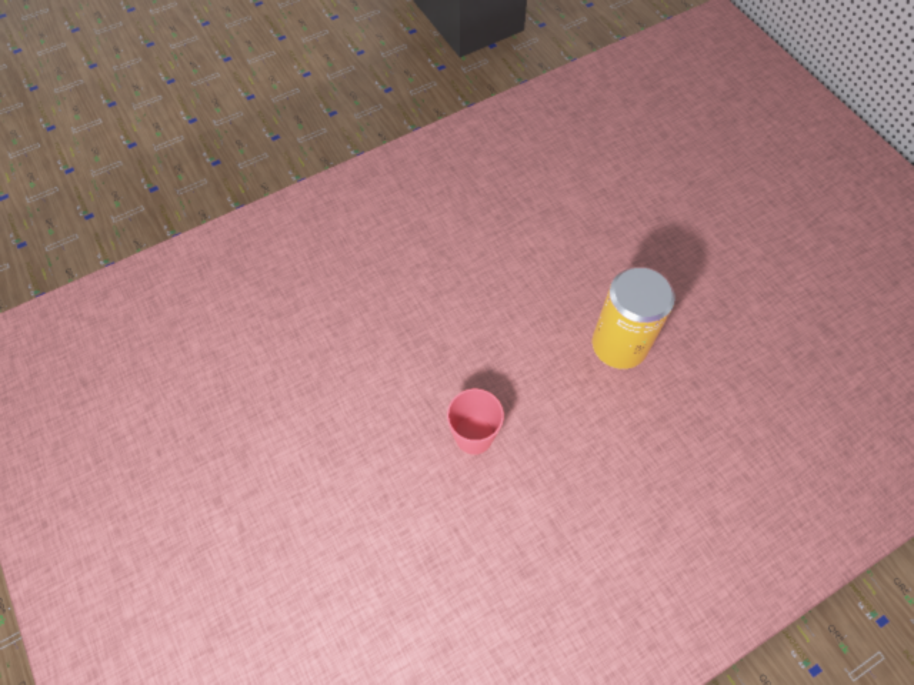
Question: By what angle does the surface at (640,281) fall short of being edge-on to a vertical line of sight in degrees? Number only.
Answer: 90

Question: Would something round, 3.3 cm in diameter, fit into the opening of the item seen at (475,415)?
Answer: Yes.

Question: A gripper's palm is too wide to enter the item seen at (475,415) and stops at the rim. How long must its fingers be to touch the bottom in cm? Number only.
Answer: 5.7

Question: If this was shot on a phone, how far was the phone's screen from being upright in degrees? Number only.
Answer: 63

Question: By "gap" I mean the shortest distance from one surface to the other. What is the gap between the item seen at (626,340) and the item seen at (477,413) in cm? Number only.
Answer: 14.3

